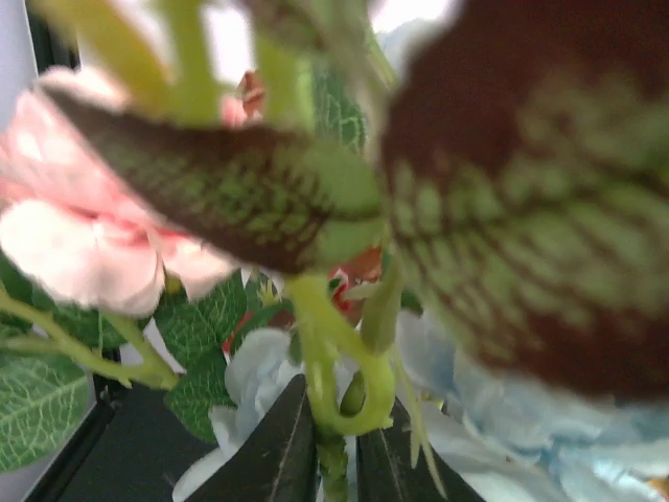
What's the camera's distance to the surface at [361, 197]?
Close to 0.063 m.
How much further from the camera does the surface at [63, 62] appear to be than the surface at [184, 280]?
0.319 m, approximately.
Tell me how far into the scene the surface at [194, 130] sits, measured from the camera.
Roughly 0.055 m.
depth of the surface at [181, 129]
About 0.055 m from the camera.
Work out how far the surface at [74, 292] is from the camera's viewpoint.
Roughly 0.089 m.
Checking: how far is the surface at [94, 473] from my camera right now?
I'd say 0.451 m.
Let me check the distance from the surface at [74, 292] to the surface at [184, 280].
I'd say 0.023 m.
